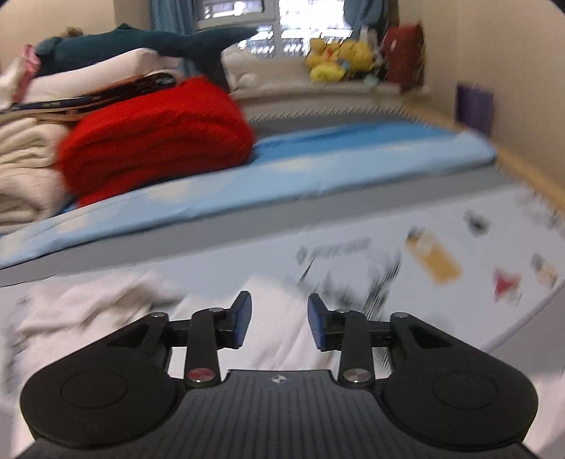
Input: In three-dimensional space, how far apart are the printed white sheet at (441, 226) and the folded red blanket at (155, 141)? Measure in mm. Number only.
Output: 687
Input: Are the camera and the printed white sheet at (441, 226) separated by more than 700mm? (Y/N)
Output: N.
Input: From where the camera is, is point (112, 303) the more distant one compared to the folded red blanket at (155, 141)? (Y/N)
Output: N.
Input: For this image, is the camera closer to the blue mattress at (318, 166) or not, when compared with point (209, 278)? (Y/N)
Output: N.
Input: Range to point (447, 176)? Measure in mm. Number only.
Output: 600
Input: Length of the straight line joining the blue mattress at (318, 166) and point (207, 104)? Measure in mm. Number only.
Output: 335
